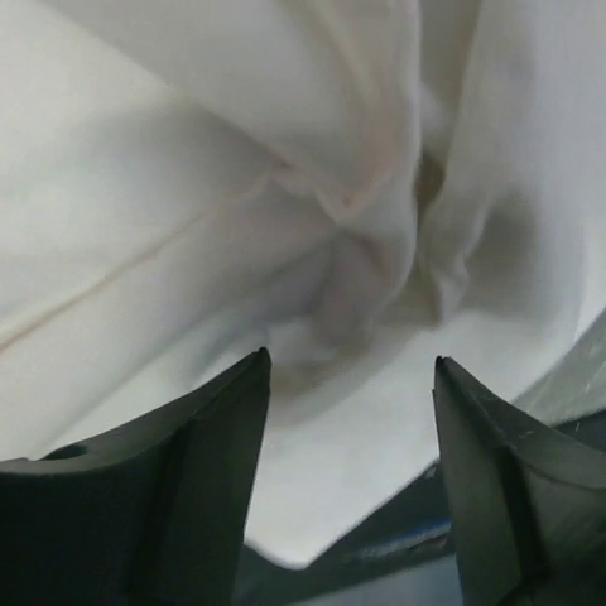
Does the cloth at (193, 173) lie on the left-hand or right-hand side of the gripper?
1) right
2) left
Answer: 2
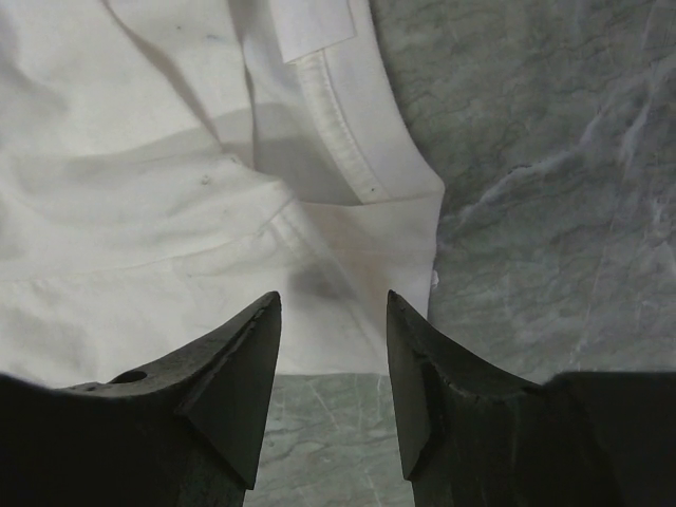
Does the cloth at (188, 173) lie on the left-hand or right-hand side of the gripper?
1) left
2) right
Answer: 1
